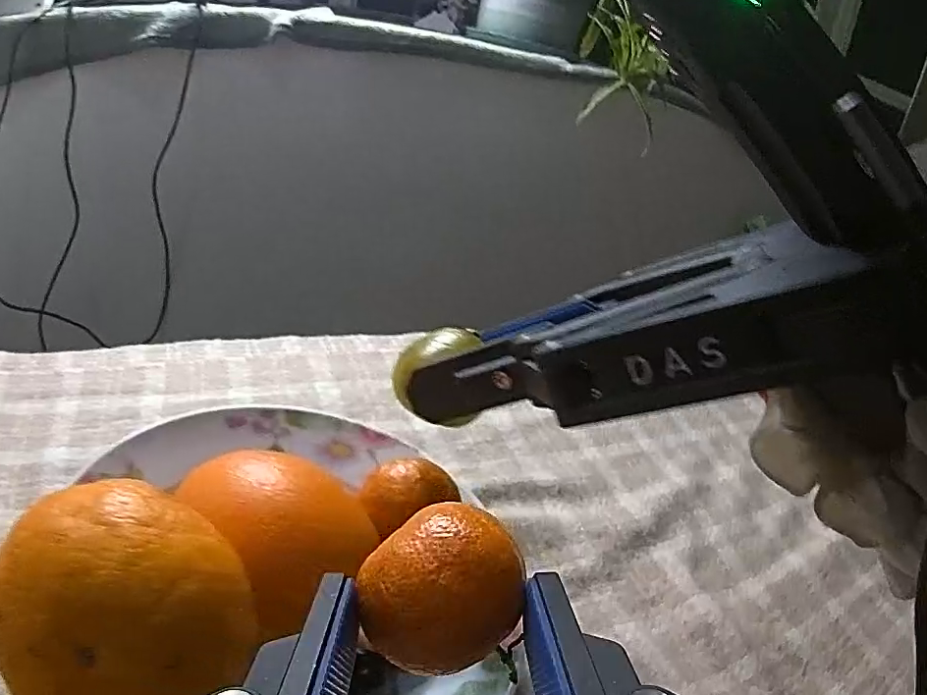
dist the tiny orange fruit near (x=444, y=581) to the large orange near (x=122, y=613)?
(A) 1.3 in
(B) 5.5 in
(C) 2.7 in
C
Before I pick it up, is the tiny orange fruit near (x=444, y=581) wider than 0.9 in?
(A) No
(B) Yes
B
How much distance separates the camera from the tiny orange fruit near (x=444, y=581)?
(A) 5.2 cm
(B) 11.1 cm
B
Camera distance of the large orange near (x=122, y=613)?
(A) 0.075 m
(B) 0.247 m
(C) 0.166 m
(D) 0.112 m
D
